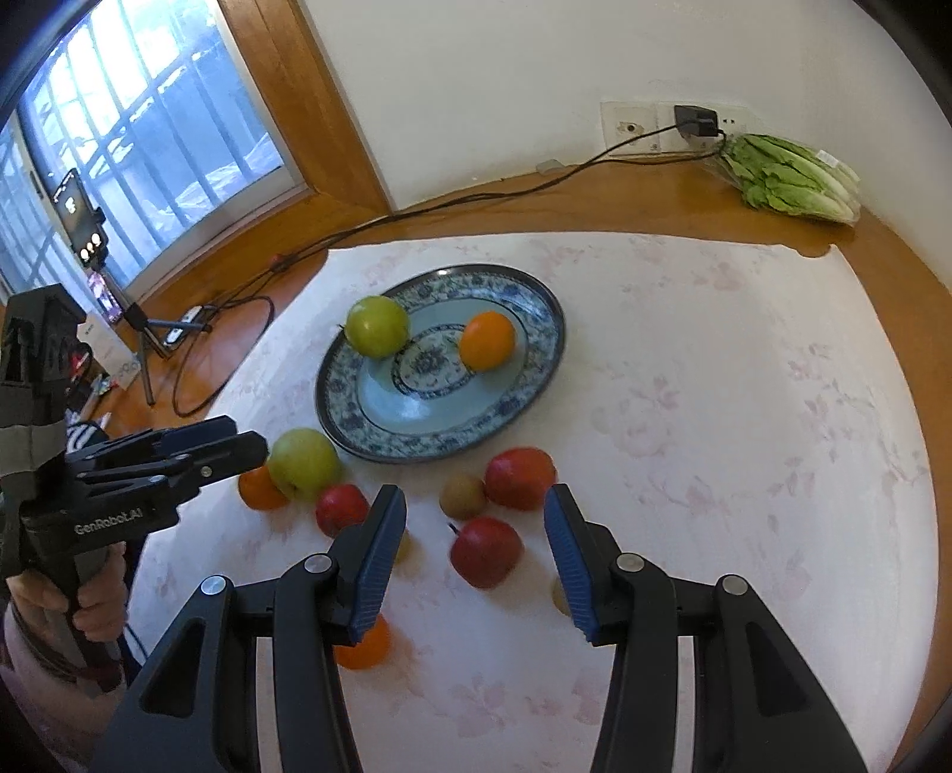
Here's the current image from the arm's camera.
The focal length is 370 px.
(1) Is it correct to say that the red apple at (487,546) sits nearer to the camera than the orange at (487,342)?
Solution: yes
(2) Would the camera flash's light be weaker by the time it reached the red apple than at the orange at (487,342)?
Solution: no
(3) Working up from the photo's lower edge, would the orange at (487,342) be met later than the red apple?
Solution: yes
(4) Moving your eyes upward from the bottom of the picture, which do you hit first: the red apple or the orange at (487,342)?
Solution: the red apple
